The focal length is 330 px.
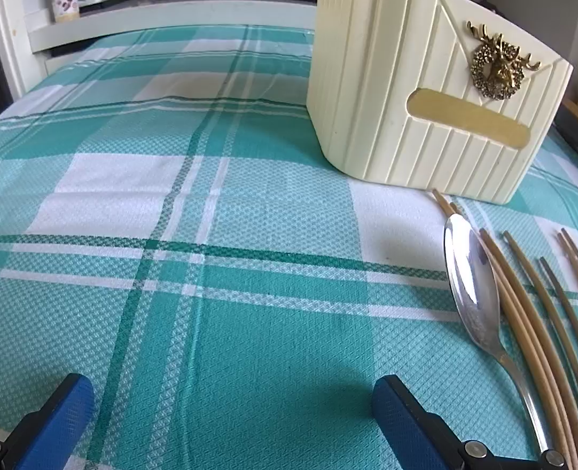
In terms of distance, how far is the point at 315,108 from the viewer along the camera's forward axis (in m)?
0.23

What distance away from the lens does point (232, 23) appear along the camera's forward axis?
0.49m

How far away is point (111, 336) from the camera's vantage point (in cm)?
10.7

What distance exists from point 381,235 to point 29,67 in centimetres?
69.7

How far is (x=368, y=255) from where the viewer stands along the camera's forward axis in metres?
0.16

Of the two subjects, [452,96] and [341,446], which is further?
[452,96]

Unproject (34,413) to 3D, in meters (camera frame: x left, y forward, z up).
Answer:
(0.069, 0.061, -0.048)

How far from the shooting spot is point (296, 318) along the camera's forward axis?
0.416 feet

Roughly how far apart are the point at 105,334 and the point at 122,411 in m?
0.03

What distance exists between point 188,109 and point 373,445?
0.25 meters

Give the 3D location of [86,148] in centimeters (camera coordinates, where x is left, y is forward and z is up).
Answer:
(13.7, 19.5, 6.6)

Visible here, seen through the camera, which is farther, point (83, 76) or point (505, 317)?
point (83, 76)

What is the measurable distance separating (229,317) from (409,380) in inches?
2.97

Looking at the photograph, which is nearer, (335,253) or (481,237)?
(335,253)

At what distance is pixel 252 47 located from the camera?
1.313 feet

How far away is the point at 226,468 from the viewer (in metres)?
0.08

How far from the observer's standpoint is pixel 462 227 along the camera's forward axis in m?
0.15
